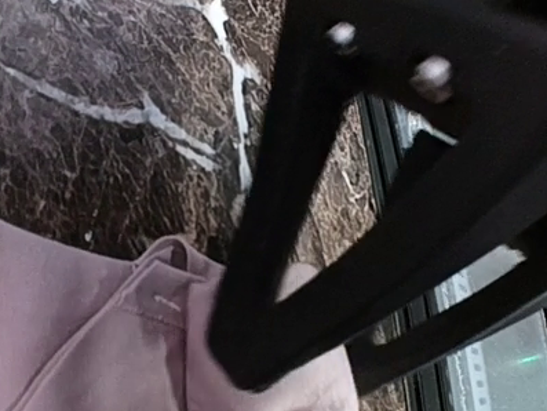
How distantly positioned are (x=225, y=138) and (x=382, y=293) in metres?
0.098

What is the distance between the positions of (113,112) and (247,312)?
0.067 m

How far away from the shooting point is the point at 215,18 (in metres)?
0.175

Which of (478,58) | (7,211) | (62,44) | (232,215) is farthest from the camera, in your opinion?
(232,215)

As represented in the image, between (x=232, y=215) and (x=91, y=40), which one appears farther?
(x=232, y=215)

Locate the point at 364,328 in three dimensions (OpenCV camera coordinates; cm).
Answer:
(1.4, 1.9, 7.1)

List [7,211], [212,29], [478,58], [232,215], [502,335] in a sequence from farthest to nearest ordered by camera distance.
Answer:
1. [502,335]
2. [212,29]
3. [232,215]
4. [7,211]
5. [478,58]

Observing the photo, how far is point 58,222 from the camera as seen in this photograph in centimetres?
9.5

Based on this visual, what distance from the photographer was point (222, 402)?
0.309 feet

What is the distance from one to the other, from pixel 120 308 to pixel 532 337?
515 mm

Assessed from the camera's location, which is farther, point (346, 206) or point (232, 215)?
point (346, 206)

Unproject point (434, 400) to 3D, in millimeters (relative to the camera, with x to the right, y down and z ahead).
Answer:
(79, 96, 210)

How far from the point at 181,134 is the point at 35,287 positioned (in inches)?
2.73

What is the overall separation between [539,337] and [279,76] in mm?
569

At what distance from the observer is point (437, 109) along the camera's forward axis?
6.7cm

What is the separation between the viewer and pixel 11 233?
8.2 centimetres

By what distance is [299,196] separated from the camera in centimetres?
8.9

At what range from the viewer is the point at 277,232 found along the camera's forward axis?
0.285ft

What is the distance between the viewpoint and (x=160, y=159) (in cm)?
12.7

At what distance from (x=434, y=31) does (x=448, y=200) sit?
25 mm

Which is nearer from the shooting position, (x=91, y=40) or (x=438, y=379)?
(x=91, y=40)

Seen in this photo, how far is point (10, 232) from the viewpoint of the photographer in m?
0.082

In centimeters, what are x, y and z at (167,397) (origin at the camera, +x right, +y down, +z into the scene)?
(-2.3, 4.1, 9.5)
